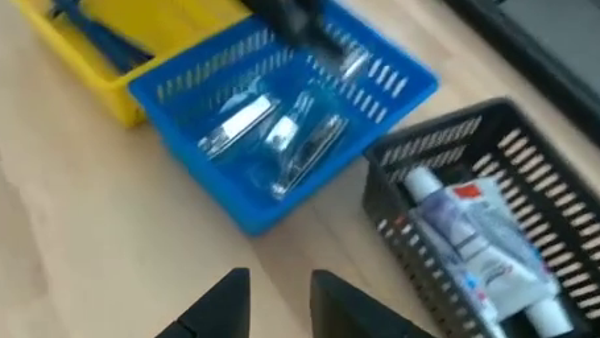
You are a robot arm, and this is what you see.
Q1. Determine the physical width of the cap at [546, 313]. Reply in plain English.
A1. Just about 1.9 cm.

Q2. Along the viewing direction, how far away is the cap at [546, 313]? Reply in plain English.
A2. Roughly 23.2 cm.

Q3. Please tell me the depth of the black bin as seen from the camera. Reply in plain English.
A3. 27.8 cm or so.

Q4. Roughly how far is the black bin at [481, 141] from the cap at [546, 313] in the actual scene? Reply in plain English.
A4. 11.2 cm

